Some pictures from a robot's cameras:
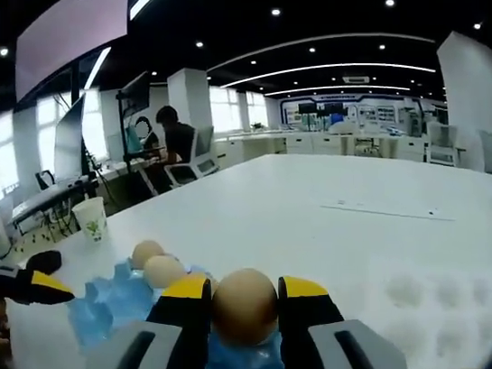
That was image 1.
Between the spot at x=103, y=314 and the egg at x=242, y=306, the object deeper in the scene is the spot at x=103, y=314.
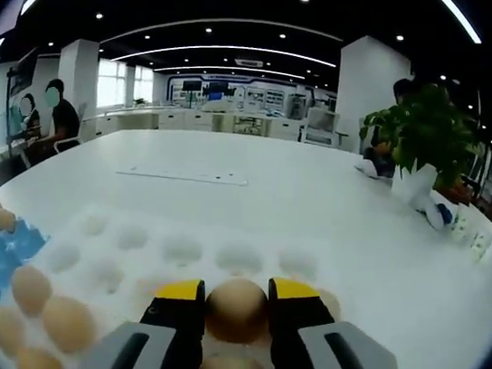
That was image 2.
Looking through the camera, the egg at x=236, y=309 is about 8 centimetres away.
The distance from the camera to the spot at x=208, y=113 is 244 centimetres.
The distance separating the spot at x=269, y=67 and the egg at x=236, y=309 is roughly 659 centimetres.
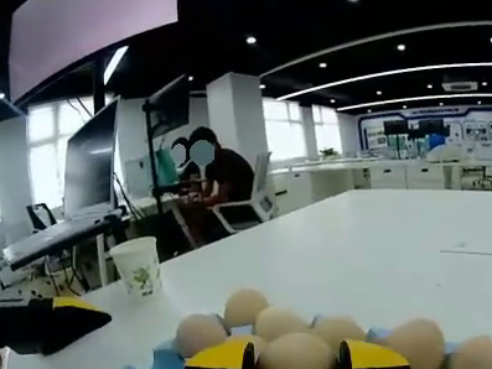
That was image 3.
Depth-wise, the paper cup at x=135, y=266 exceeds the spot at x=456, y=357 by 23 centimetres.
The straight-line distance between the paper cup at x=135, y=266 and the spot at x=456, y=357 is 35 centimetres.
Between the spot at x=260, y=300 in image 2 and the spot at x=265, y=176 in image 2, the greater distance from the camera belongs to the spot at x=265, y=176 in image 2.
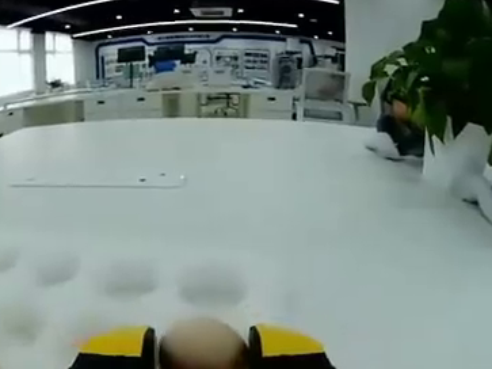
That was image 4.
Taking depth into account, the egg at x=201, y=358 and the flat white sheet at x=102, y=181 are 36 centimetres apart.
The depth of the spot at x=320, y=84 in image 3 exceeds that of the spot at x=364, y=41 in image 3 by 202 centimetres.
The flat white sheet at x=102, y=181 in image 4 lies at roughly 38 centimetres from the camera.
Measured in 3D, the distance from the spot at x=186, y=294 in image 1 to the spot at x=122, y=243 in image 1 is 30 centimetres.
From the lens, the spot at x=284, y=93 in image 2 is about 567 centimetres away.
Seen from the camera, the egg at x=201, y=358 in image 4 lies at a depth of 9 centimetres.
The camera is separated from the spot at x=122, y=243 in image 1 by 29 centimetres.
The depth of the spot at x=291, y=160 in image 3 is 596 centimetres.
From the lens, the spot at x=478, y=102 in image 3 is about 411 centimetres away.
